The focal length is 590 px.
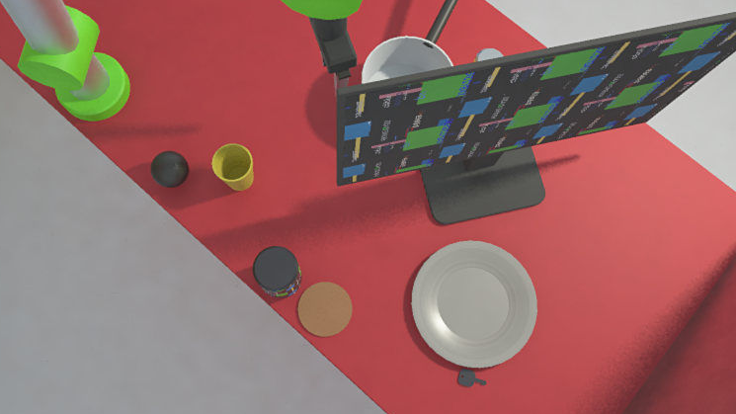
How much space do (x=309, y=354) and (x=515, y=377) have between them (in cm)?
95.5

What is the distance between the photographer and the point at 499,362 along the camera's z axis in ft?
3.346

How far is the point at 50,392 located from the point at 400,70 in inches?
57.88

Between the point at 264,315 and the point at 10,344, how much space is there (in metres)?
0.791

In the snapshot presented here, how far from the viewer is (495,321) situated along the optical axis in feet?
3.440

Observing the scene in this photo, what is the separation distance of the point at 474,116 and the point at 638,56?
214 millimetres

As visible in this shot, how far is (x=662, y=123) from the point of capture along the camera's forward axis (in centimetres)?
213.6

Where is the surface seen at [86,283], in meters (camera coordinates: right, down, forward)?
(-0.905, 0.245, 1.881)

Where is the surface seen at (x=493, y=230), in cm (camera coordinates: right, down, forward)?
(23.2, 4.4, 109.7)

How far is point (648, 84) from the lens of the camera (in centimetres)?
85.9

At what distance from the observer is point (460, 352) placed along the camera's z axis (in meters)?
1.024

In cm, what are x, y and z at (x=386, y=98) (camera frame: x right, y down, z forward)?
(2.2, -12.7, 69.4)

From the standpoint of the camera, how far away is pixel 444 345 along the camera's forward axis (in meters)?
1.025

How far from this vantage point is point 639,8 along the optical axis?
2258 mm

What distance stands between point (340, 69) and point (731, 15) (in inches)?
18.77

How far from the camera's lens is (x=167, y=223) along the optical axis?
1.946 m

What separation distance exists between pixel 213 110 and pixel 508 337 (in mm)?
688

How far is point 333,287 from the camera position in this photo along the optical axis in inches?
41.32
